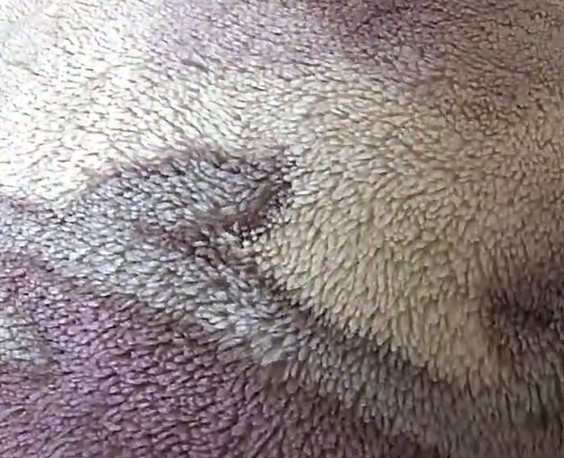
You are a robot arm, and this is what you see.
**Less than 20cm from the camera: is that where the point at <401, 220> is? Answer yes or no.**
yes

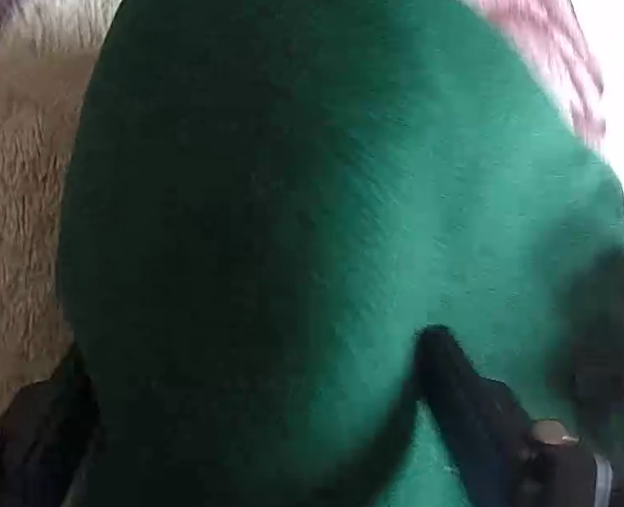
**Less than 7cm from the camera: is that where the point at <190, 260> is? Answer yes or no.**
no

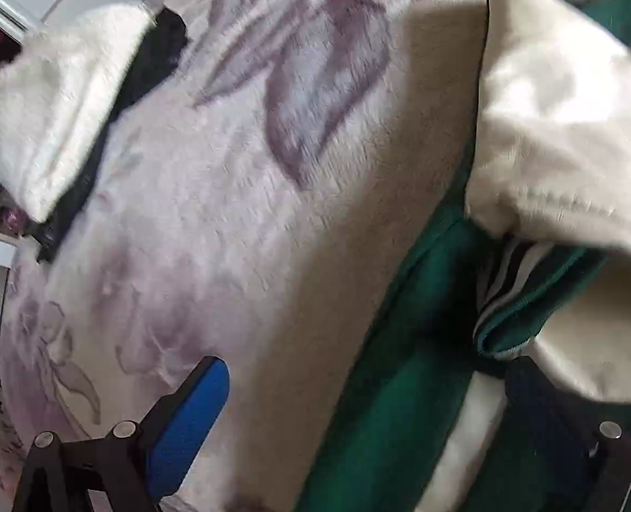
**Less than 44cm from the camera: is that where the point at <369, 142> is? Answer yes or no.**
yes

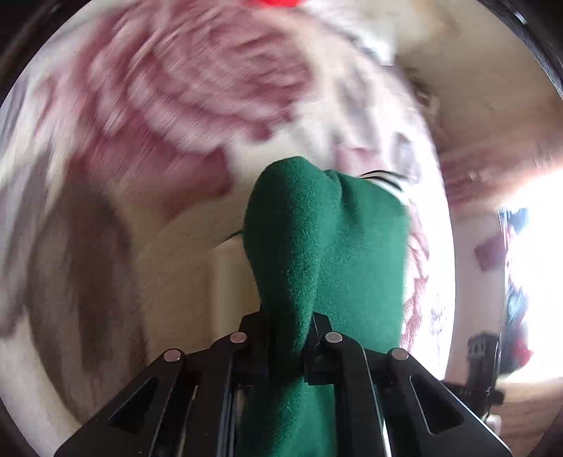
**Less than 30cm from the camera: is that where the point at <217, 60> is? Answer yes or no.**
yes

